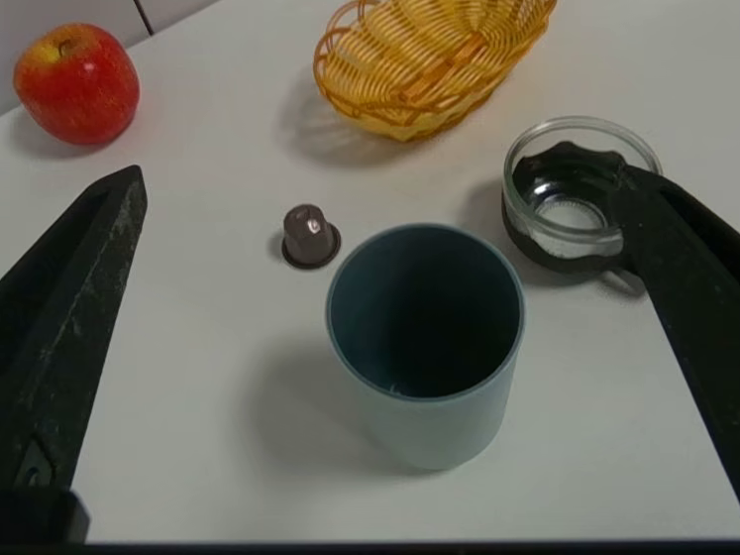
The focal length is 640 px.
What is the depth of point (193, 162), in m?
0.437
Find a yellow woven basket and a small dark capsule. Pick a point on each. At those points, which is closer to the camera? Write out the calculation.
Yellow woven basket: at (434, 36), depth ≈ 44.9 cm
Small dark capsule: at (310, 234), depth ≈ 35.6 cm
Depths: 35.6 < 44.9
Closer to the camera: small dark capsule
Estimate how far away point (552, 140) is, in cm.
34.6
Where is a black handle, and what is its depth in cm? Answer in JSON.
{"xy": [576, 193], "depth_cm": 35.9}
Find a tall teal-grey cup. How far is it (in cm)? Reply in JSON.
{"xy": [423, 344], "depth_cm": 31.3}
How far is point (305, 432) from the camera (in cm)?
31.2
